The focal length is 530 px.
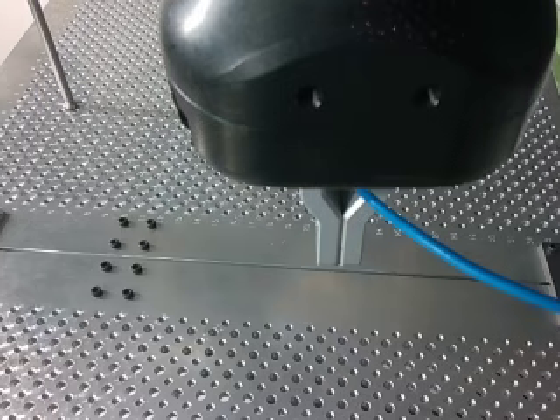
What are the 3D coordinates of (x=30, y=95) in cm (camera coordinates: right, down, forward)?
(-33.5, -15.4, 73.6)

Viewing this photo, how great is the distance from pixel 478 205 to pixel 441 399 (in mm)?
241

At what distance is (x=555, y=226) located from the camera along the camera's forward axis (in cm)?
57.3

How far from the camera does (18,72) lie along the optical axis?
30.40 inches

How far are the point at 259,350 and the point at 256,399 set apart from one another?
0.148 ft

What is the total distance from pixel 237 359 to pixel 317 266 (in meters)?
0.126

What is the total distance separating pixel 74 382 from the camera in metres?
0.461

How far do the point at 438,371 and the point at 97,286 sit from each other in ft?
1.083

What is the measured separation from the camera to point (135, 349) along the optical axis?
1.579 feet

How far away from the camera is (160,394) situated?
1.486 feet

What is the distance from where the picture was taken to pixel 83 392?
1.491ft

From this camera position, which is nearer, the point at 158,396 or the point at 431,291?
the point at 158,396

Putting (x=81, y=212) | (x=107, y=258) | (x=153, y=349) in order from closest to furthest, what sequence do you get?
(x=153, y=349), (x=107, y=258), (x=81, y=212)

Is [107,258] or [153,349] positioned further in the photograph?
[107,258]

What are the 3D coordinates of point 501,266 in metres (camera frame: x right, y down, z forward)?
(0.228, 0.059, 0.539)

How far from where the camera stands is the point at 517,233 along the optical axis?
1.861 feet

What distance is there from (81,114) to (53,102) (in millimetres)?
50

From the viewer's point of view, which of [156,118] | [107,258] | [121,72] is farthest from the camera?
[121,72]

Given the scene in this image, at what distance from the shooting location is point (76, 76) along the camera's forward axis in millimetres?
765

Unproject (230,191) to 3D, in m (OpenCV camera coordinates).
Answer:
(-0.057, -0.021, 0.614)

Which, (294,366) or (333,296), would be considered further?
(333,296)

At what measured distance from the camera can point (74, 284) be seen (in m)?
0.530

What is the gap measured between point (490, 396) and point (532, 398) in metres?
0.036
